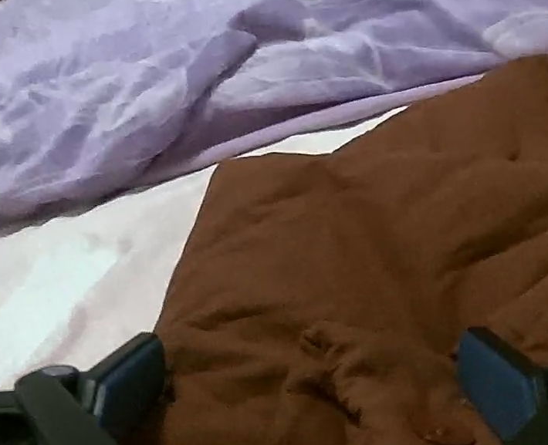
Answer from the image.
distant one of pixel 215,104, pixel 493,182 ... Pixel 215,104.
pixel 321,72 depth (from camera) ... 33.2 centimetres.
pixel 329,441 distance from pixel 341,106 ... 23.0 centimetres.
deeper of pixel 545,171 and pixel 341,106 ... Pixel 341,106.
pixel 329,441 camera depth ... 13.1 centimetres.
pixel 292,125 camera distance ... 32.9 centimetres.
